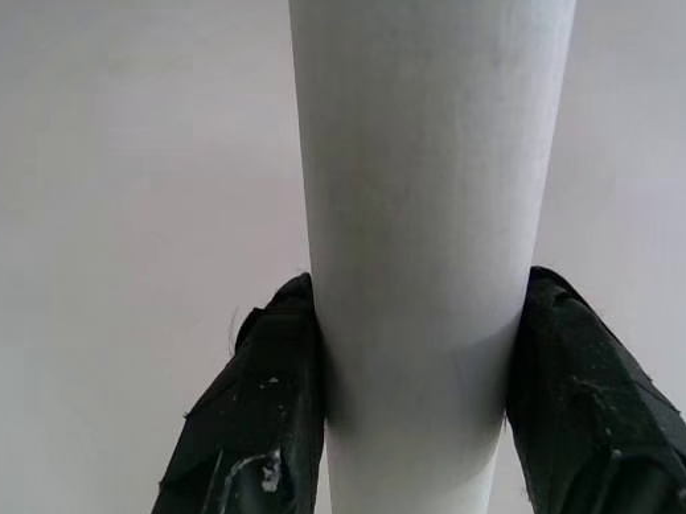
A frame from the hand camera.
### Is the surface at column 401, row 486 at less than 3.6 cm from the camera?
No.

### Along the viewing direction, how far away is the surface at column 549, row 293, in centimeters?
Approximately 8 cm.

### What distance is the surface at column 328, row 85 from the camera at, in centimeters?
Its depth is about 6 cm.

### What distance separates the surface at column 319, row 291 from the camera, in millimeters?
It's about 78 mm away.

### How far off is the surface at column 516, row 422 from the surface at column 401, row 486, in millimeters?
roughly 22 mm

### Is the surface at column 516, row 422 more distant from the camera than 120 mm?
No.

